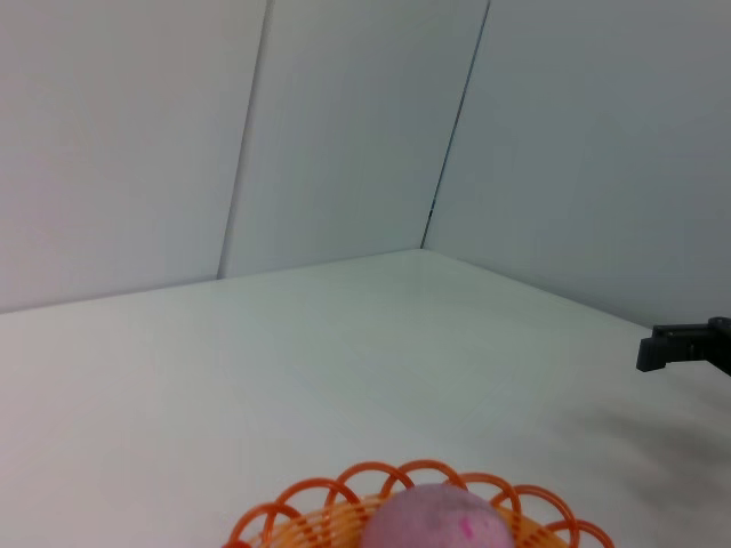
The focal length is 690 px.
<question>camera to pixel (x=229, y=130) distance pls
[millimeters]</question>
<answer>I'd estimate 554 mm.</answer>
<question>Where along the depth axis is pixel (x=264, y=118), counting from the camera? [millimeters]</question>
<answer>Pixel (x=264, y=118) sits about 580 mm away.</answer>
<question>ok so pixel (x=371, y=319) and pixel (x=350, y=457), which one is further away from the camera in this shot</question>
<answer>Pixel (x=371, y=319) is the more distant one.</answer>
